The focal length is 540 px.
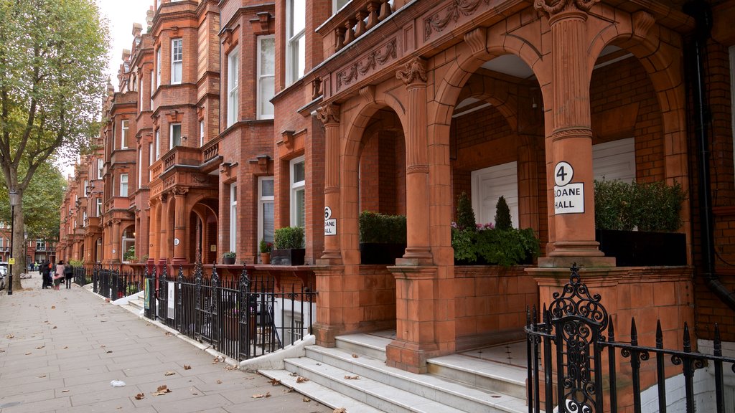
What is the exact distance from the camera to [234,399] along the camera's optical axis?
7105 mm

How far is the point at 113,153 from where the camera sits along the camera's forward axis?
117 ft

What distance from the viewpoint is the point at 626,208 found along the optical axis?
20.2 ft

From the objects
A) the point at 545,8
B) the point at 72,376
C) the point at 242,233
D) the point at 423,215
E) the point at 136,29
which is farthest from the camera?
the point at 136,29

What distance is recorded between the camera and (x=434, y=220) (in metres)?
7.20

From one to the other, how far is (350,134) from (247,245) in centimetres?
734

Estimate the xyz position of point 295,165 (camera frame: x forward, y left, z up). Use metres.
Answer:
(13.66, 1.83, 1.05)

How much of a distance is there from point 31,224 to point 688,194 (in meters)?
64.7

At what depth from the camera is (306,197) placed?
10914 mm

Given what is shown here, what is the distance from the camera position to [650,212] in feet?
20.3

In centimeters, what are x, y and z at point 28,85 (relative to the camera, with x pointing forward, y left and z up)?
(2862, 1805, 644)

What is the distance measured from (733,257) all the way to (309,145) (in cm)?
739

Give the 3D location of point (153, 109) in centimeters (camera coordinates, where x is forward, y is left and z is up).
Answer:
(2545, 1010, 460)

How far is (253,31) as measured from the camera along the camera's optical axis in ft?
51.3

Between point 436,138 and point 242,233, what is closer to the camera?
point 436,138

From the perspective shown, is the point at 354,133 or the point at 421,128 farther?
the point at 354,133

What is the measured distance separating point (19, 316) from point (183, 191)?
659 centimetres

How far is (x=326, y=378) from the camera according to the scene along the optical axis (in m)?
7.52

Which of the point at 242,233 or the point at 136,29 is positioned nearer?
the point at 242,233

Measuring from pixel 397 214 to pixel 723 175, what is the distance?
696cm

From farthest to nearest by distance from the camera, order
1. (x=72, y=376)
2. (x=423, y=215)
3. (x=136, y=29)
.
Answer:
1. (x=136, y=29)
2. (x=72, y=376)
3. (x=423, y=215)

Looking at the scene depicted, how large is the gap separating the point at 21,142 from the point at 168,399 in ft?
97.6

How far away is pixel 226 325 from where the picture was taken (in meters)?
9.84
